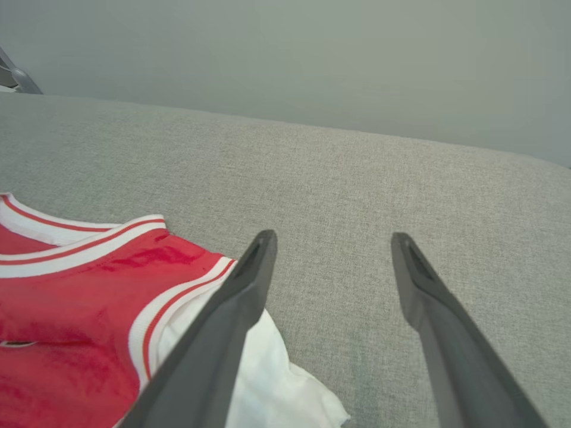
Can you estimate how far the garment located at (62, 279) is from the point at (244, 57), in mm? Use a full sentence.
In the real scene, the point at (244, 57) and the garment located at (62, 279) are separated by 415 millimeters, point to point.
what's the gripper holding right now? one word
Nothing
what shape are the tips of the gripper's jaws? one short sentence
The tips are narrow and rounded.
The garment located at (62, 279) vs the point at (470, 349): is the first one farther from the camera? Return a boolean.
true
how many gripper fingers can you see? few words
Two fingers
